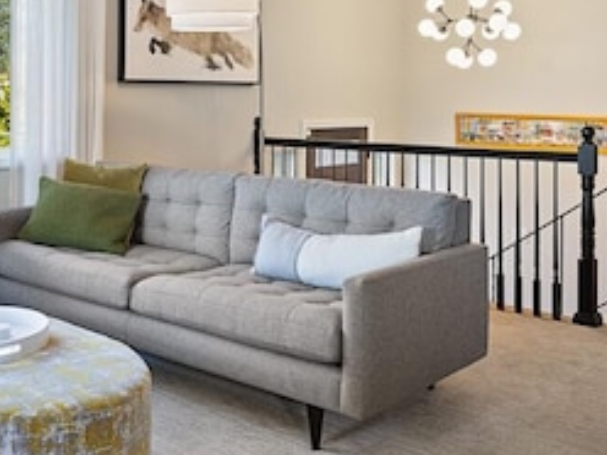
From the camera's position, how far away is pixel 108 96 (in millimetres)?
4957

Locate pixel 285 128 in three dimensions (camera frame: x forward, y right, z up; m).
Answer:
(6.50, -0.17, 0.80)

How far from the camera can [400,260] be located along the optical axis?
3174mm

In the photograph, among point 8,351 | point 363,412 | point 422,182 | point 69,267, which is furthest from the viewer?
point 422,182

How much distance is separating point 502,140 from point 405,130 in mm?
923

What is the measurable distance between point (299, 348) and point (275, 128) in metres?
3.68

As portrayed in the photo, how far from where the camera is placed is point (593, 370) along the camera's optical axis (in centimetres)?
400

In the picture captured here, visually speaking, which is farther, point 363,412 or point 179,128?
point 179,128

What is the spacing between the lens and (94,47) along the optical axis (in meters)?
4.61

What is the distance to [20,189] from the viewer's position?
432 centimetres

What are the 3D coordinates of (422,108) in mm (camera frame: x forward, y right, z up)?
(7801, 1065, 1127)

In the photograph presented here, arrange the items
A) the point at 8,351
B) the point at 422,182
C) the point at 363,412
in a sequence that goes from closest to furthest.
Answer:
the point at 8,351, the point at 363,412, the point at 422,182

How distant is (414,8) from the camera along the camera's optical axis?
770cm

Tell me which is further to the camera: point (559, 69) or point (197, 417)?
point (559, 69)

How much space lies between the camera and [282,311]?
2961mm

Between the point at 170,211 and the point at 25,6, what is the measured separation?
142 cm

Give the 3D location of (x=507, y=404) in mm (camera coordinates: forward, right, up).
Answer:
(3516, 781, -688)

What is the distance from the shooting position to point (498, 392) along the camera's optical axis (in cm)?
365

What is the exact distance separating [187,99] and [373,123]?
8.00ft

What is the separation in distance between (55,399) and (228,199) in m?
1.87

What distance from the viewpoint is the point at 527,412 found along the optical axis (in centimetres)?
345

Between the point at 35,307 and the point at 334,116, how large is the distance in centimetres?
382

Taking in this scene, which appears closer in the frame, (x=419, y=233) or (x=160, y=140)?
(x=419, y=233)
